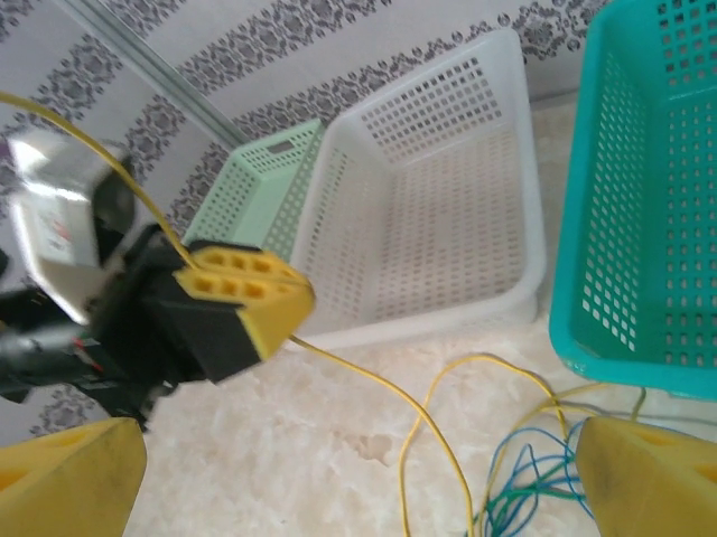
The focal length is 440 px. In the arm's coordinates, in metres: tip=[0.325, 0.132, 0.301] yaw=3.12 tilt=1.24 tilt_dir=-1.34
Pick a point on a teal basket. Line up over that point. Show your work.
Teal basket: at (633, 316)
Where the gripper would land: below the picture
Offset right in the picture ≈ 0.062 m
Offset up in the picture ≈ 0.150 m
Picture right, in the arm's axes = (cos(yaw), sin(yaw)) = (cos(3.12), sin(3.12)) = (-1.000, 0.022)
Picture up, in the arm's axes = (-sin(yaw), cos(yaw)) = (-0.022, -1.000)
Move = offset right × picture right + offset up × picture up = 0.062 × (-1.000, 0.022) + 0.150 × (-0.022, -1.000) = (-0.065, -0.149) m
Target = tip + move = (0.325, 0.132) + (-0.065, -0.149) = (0.260, -0.017) m
Distance to move = √((-0.065)² + (-0.149)²) = 0.163 m
Lined up before the move (within 0.02 m)? 0.163 ≥ 0.02, so no
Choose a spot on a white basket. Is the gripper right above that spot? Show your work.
White basket: at (421, 241)
Where the gripper would land: below the picture
Offset right in the picture ≈ -0.104 m
Offset up in the picture ≈ 0.333 m
Picture right, in the arm's axes = (cos(yaw), sin(yaw)) = (cos(3.12), sin(3.12)) = (-1.000, 0.022)
Picture up, in the arm's axes = (-sin(yaw), cos(yaw)) = (-0.022, -1.000)
Move = offset right × picture right + offset up × picture up = -0.104 × (-1.000, 0.022) + 0.333 × (-0.022, -1.000) = (0.097, -0.335) m
Target = tip + move = (0.325, 0.132) + (0.097, -0.335) = (0.422, -0.203) m
Distance to move = √(0.097² + (-0.335)²) = 0.349 m
Lined up (within 0.02 m)? 0.349 ≥ 0.02, so no
